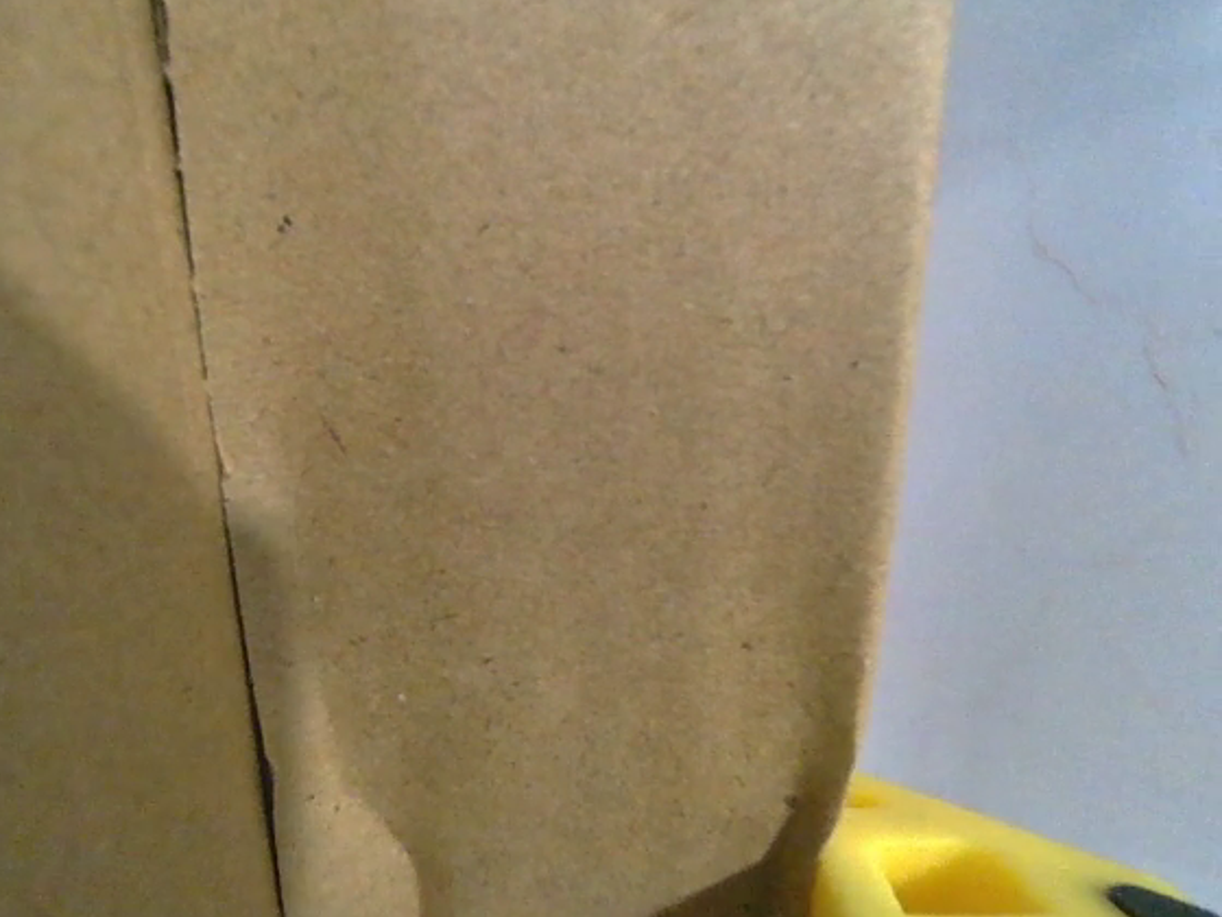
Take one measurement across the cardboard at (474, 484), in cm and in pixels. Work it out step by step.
True size ≈ 4.9 cm
Edge pixels: (225, 484), (891, 484)
Size in pixels = 891 − 225 = 666 px
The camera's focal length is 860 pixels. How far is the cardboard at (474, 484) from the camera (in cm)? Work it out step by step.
Depth = focal length × true size ÷ size in pixels = 860 × 4.9 ÷ 666 = 6.3 cm
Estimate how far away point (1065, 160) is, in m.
0.282
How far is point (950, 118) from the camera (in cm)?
31.4
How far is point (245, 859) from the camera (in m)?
0.065
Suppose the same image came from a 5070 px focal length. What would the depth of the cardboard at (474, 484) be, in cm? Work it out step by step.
Depth = focal length × true size ÷ size in pixels = 5070 × 4.9 ÷ 666 = 37.3 cm
